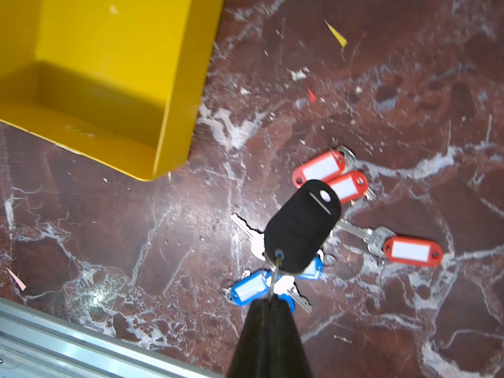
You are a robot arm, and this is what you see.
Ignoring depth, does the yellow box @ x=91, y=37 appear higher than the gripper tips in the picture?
Yes.

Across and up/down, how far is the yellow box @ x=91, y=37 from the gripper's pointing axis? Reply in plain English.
The alignment correction needed for the yellow box @ x=91, y=37 in the gripper's frame is 6.7 inches to the left and 2.5 inches up.

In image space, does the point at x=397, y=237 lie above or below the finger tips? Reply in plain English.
The point at x=397, y=237 appears above the finger tips in the photo.

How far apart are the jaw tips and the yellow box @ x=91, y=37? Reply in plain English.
The yellow box lies roughly 11.2 inches from the fingertips.

